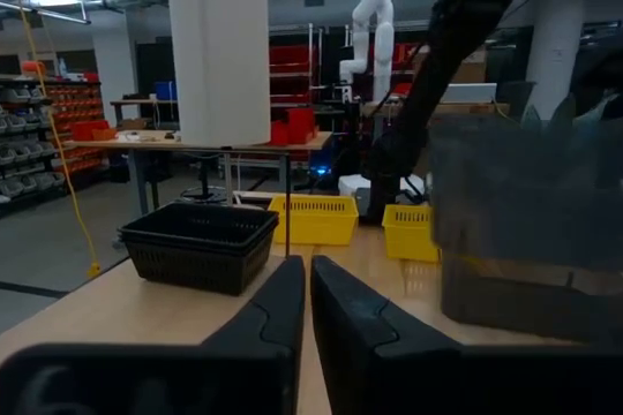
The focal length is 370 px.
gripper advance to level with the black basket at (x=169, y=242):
330 mm
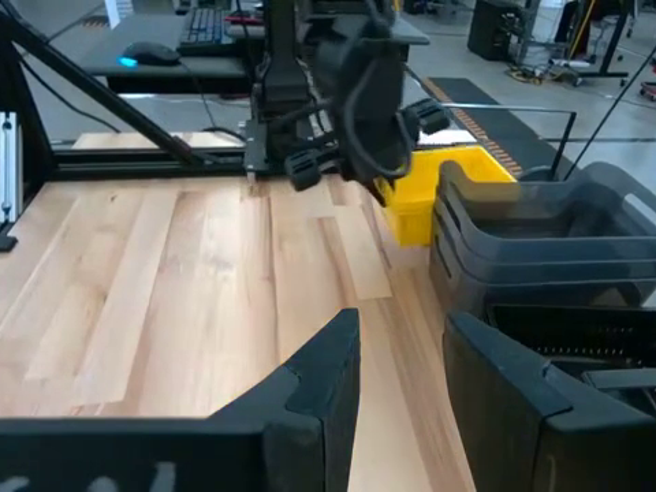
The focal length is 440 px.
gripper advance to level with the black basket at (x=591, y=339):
240 mm
